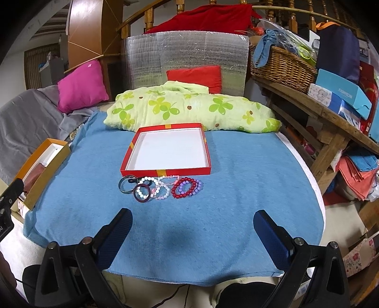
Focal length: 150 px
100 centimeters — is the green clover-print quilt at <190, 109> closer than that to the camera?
Yes
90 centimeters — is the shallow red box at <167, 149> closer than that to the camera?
Yes
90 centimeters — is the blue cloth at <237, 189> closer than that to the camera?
Yes
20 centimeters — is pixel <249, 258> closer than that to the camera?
No
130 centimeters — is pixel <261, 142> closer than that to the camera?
Yes
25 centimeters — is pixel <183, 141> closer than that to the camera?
No
